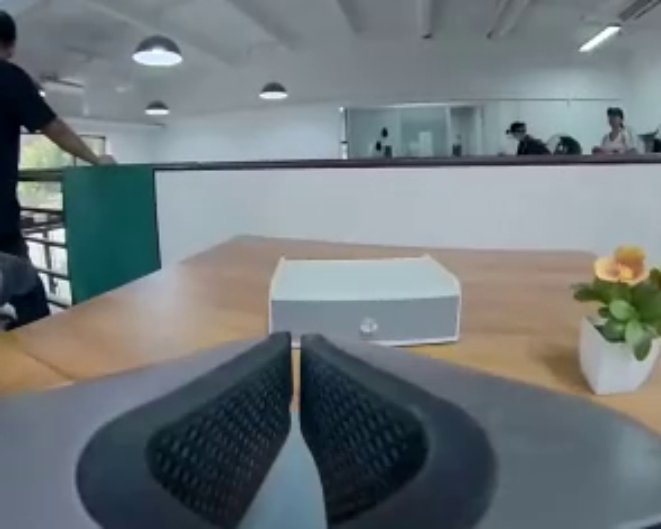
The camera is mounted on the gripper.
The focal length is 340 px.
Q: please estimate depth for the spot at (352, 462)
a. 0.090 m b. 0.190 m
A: a. 0.090 m
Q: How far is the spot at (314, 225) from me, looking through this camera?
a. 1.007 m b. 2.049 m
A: a. 1.007 m
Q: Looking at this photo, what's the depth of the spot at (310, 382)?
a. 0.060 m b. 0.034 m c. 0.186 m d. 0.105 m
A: d. 0.105 m
